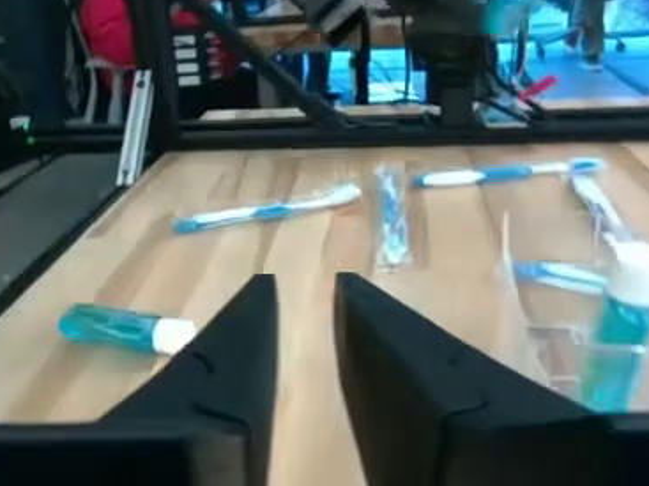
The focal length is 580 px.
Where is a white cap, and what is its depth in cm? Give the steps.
Position in the image: (642, 262)
Endpoints: (635, 304), (646, 245)
Span in the image = sqrt((646 - 635)^2 + (304 - 245)^2) = 60 px
Real span: about 2.5 cm
Depth = focal length * real span / span in the image = 580 * 2.5 / 60 = 24.2 cm
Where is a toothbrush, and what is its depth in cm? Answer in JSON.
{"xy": [343, 193], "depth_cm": 56.5}
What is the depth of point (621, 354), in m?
0.244
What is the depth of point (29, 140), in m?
0.808
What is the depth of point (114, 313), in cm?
38.3
